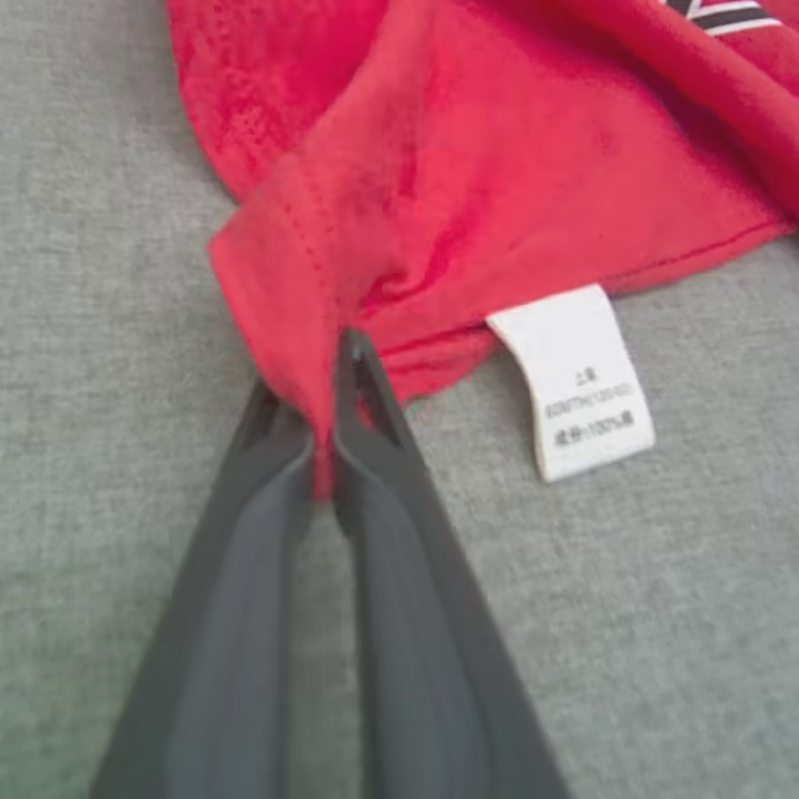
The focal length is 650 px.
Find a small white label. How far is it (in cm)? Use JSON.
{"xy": [594, 429], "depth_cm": 11.2}
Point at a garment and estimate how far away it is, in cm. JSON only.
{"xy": [565, 67], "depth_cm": 17.8}
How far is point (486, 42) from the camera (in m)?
0.181
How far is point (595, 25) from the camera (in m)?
0.175
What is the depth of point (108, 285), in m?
0.112
